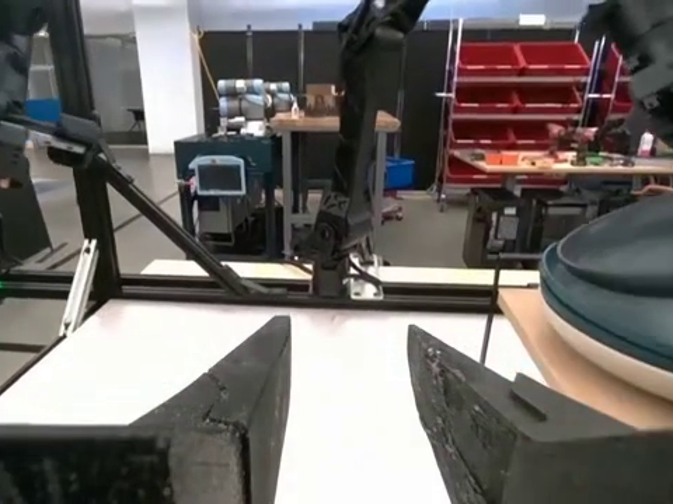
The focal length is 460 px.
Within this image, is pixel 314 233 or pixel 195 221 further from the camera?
pixel 195 221

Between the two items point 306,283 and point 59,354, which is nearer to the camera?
point 59,354

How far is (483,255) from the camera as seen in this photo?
285.9 centimetres

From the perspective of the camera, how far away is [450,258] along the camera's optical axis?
10.144ft

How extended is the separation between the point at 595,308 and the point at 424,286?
1.530 ft

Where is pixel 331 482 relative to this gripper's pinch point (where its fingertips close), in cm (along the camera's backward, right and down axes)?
(-28.5, -0.6, 18.3)

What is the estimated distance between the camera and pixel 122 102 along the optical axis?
475.7 cm

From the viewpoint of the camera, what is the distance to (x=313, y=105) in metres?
2.829

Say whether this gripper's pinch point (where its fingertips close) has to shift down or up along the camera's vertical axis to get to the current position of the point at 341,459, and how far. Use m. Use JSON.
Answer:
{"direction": "down", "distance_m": 0.173}

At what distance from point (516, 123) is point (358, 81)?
3.442 meters

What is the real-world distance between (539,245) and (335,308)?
97.84 inches

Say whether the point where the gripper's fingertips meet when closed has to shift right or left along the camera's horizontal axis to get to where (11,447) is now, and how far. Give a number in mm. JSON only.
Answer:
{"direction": "left", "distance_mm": 27}

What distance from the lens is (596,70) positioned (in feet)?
11.618

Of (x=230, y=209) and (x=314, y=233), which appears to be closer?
(x=314, y=233)

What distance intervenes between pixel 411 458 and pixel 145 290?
19.45 inches

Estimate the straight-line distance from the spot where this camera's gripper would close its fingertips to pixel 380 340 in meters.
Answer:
0.517

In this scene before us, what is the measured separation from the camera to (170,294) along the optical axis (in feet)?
2.298

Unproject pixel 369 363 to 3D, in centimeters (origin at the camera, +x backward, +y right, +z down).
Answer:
(-56.5, 3.9, 13.8)

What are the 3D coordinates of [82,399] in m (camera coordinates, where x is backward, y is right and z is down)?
(-0.476, -0.282, 0.164)

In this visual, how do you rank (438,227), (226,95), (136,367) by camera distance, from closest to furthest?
(136,367), (226,95), (438,227)

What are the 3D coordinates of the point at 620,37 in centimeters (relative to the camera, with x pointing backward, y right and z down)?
(-39.5, 23.4, -17.9)

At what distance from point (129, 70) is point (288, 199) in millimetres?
3130

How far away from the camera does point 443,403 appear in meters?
0.085

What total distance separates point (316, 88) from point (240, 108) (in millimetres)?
519

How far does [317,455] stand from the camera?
16.61 inches

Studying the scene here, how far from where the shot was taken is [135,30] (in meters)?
4.534

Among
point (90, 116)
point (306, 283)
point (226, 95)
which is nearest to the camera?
point (90, 116)
